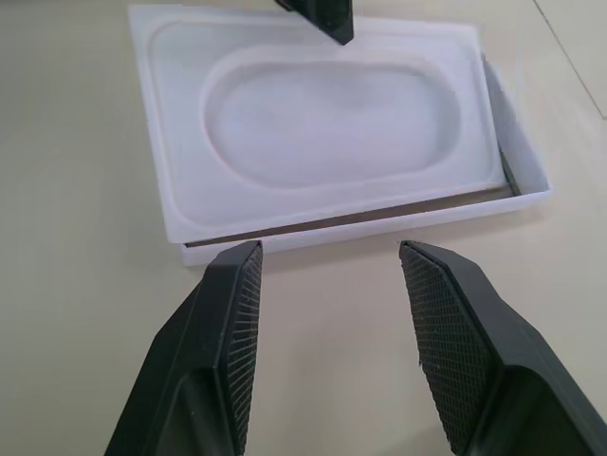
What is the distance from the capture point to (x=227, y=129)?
166 millimetres

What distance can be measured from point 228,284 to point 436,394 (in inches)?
1.90

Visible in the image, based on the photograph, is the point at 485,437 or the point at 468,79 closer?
the point at 485,437

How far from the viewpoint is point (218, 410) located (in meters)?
0.061

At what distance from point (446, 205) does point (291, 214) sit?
3.30 inches

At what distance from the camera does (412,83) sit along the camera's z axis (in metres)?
0.208

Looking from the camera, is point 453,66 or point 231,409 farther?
point 453,66

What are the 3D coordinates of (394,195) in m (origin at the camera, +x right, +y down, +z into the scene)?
(0.046, -0.016, 0.181)

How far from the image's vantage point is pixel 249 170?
16.6 cm

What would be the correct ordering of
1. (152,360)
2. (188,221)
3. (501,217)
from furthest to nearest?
(501,217) → (188,221) → (152,360)

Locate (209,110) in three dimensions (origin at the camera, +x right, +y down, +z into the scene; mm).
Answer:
(-39, -50, 161)

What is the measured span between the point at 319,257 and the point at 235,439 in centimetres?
9.5

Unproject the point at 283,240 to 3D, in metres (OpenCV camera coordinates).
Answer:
(-0.006, 0.005, 0.151)

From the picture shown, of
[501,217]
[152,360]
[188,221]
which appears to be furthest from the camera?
[501,217]

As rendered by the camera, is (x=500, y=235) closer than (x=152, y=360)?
No

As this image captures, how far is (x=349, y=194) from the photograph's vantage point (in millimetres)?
174

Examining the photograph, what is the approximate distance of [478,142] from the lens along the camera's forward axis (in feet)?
0.675

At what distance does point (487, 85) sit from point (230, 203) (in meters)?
0.167

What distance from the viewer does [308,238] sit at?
0.155 m

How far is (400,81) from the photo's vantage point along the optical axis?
20.5 cm

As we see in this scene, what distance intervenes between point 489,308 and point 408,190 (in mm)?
126

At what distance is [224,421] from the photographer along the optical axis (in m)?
0.063
